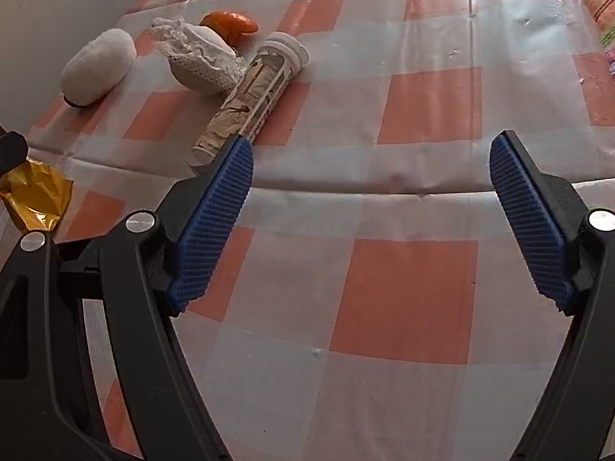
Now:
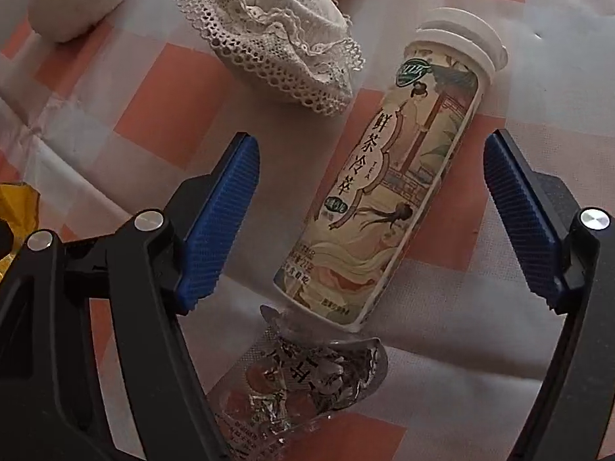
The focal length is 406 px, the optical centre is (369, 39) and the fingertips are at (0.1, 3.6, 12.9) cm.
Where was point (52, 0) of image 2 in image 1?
[80, 74]
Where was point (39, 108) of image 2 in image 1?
[71, 144]
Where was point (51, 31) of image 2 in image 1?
[79, 97]
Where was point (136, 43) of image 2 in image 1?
[133, 96]
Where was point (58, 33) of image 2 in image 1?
[83, 98]
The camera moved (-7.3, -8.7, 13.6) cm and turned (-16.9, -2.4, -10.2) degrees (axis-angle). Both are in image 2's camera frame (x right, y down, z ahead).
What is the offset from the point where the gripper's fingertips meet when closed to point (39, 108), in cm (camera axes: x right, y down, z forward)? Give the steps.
In image 1: (71, 144)
Lens distortion: large, but it mostly cancels out here
Without the rotation = (71, 144) rotated by (16.9, 2.4, 10.2) degrees = (97, -29)
Disparity in y = -29 − 108 = -137 px
Pixels from centre = -29 − 39 = -68 px
Depth = (focal length × move down − pixels from centre × move ahead) ÷ disparity = (406 × (-8.7) − (-68) × 13.6) ÷ (-137) = (-3532.2 − (-924.8)) ÷ (-137) = -2607.4 ÷ (-137) = 19.0 cm
Right of the camera ≈ -20.8 cm
Down from the camera ≈ 4.4 cm
From the fingertips = (right, down, depth) − fingertips = (-20.8, 4.4, 19.0) − (0.1, 3.6, 12.9) = (-20.9, 0.8, 6.1) cm
Would closing now pinch that exact spot? no
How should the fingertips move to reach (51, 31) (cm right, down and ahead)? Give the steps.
In image 1: (79, 97)
Lens distortion: large, but it mostly cancels out here
Without the rotation = (79, 97) rotated by (16.9, 2.4, 10.2) degrees = (104, -74)
Disparity in y = -74 − 31 = -105 px
Pixels from centre = -74 − 39 = -113 px
Depth = (focal length × move down − pixels from centre × move ahead) ÷ disparity = (406 × (-8.7) − (-113) × 13.6) ÷ (-105) = (-3532.2 − (-1536.8)) ÷ (-105) = -1995.4 ÷ (-105) = 19.0 cm
Right of the camera ≈ -19.3 cm
Down from the camera ≈ -0.5 cm
From the fingertips = (right, down, depth) − fingertips = (-19.3, -0.5, 19.0) − (0.1, 3.6, 12.9) = (-19.4, -4.1, 6.1) cm
Would closing now pinch that exact spot? no
